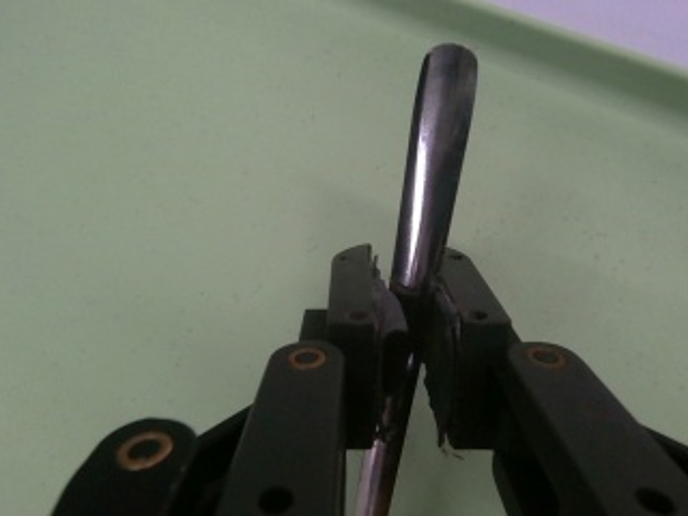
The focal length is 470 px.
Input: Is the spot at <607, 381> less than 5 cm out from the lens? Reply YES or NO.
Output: NO
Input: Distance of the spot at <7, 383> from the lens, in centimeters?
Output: roughly 14.9 cm
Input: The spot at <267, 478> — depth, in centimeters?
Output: roughly 5.0 cm
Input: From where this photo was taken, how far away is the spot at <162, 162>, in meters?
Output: roughly 0.159 m
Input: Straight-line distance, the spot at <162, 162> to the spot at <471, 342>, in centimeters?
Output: roughly 12.6 cm
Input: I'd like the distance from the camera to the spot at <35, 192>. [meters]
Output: roughly 0.167 m
